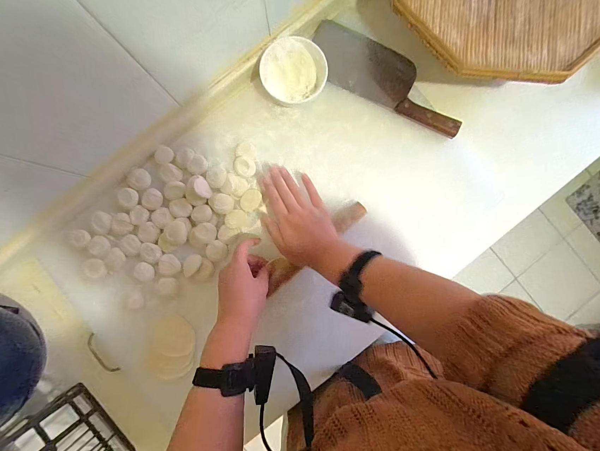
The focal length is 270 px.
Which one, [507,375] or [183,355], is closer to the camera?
[507,375]

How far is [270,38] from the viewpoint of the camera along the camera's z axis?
1.614 feet

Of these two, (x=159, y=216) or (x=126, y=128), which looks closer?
(x=159, y=216)

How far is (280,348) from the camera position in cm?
49.7

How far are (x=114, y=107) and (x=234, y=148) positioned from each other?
0.877ft

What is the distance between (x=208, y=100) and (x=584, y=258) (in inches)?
68.05

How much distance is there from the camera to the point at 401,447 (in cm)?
21.1

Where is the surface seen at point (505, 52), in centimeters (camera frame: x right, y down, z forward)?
(32.4, -27.2, 43.3)

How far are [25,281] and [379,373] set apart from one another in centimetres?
69.7

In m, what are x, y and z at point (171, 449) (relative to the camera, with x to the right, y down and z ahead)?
(-0.150, 0.259, 0.319)

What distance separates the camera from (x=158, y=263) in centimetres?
52.0

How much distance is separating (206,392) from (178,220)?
29.4 centimetres

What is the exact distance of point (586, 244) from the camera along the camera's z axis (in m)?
1.287

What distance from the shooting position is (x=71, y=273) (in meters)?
0.520

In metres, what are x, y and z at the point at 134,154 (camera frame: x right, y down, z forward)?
(-0.307, -0.132, 0.509)

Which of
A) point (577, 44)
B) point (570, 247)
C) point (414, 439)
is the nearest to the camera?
point (414, 439)

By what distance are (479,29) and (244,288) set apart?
0.549 metres

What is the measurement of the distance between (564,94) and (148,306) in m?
0.881

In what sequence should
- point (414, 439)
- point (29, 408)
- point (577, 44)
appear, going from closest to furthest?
point (414, 439)
point (577, 44)
point (29, 408)

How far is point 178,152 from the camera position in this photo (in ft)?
1.678

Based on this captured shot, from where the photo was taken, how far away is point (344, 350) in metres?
0.517

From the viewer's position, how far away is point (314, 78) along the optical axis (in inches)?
19.81

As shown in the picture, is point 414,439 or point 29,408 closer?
point 414,439
